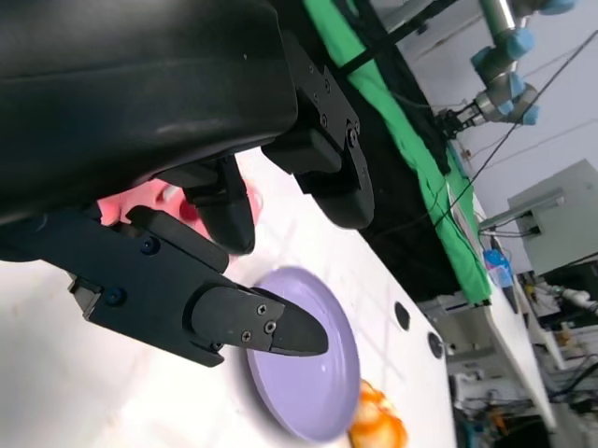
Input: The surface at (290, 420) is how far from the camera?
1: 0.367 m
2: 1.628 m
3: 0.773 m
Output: 1
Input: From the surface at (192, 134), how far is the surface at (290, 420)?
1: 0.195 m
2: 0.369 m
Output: 2
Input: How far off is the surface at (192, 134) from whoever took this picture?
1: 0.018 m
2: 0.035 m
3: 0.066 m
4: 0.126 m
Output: 3
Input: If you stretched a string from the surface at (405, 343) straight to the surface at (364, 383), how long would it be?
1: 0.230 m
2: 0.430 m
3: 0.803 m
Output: 1
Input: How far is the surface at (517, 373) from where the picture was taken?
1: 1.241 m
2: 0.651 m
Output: 1
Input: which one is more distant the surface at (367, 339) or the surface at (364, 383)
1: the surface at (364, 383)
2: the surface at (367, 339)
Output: 2
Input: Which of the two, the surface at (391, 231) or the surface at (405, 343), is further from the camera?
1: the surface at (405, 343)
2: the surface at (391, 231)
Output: 2
